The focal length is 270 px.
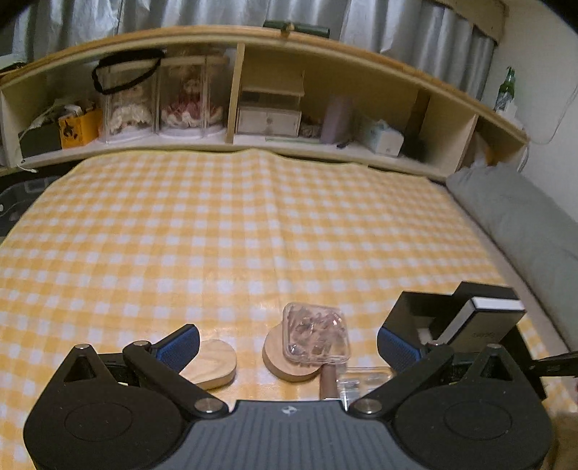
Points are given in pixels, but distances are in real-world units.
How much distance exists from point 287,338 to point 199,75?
65.2cm

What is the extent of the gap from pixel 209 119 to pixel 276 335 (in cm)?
57.4

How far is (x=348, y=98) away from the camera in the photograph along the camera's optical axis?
0.64m

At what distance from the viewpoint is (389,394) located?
0.209 ft

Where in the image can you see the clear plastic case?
(315, 333)

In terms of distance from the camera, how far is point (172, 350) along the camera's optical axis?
4.17 inches

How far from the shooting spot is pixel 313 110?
29.95 inches

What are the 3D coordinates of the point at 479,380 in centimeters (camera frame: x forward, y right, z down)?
(6.0, 5.8, 3.6)

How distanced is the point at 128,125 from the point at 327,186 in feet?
1.81

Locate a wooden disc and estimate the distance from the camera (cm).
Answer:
[285,362], 26.9 cm

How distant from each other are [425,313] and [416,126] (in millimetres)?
856

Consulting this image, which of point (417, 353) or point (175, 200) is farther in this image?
point (175, 200)

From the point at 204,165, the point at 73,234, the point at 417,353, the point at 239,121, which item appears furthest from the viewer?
the point at 239,121

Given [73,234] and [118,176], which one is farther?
[118,176]

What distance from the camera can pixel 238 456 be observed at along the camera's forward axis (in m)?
0.04

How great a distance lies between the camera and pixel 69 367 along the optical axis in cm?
6.4

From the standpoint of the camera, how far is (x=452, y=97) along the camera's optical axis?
54.7cm

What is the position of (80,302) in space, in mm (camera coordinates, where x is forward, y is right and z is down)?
(260, -260, 49)

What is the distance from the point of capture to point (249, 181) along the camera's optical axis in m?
0.51
